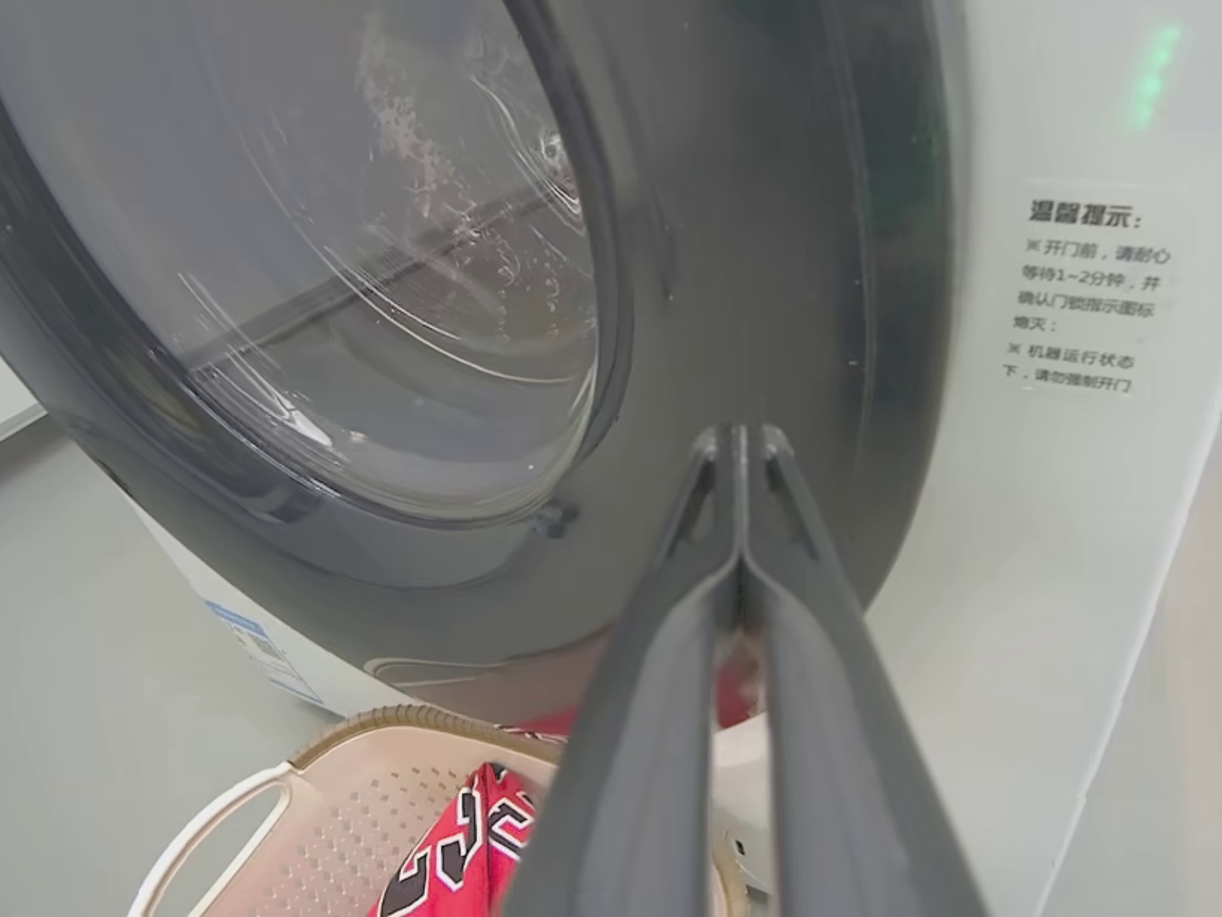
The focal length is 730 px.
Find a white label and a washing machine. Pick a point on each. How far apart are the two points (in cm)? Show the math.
White label: pixel (1099, 263), depth ≈ 16.1 cm
Washing machine: pixel (178, 49), depth ≈ 30.5 cm
Difference in the image plane ≈ 34.1 cm
Depth difference = 30.5 − 16.1 = 14.4 cm
Total distance = √(difference in the image plane² + depth difference²) = √(34.1² + 14.4²) = 37.0 cm
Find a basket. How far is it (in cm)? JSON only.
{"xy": [362, 788], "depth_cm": 44.0}
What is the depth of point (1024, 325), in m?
0.175
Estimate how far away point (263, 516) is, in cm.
34.3
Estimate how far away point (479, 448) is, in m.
0.311
